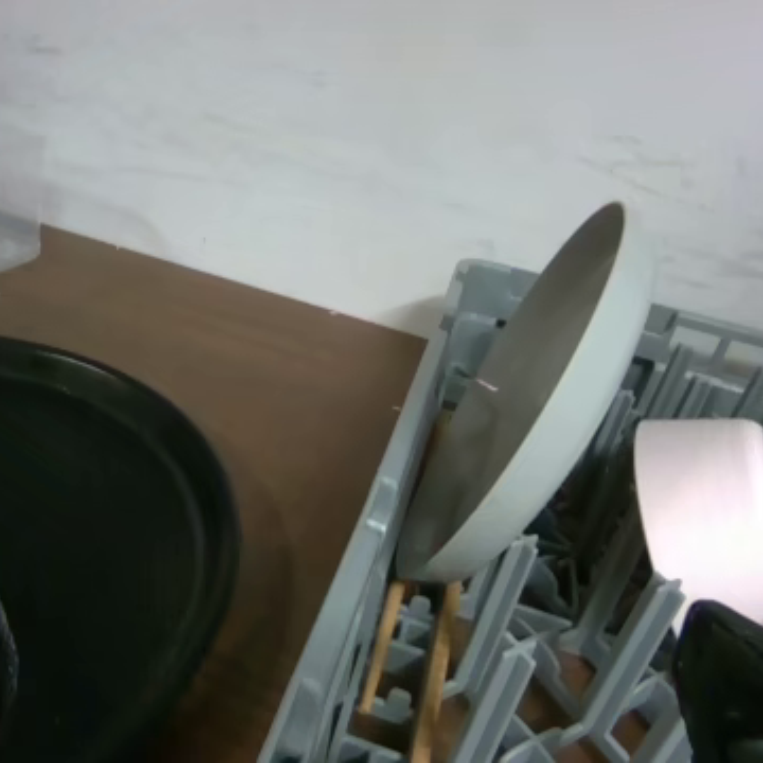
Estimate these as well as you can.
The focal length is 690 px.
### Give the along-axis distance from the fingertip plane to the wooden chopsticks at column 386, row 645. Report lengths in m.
0.151 m

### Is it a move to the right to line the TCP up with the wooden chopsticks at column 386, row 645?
yes

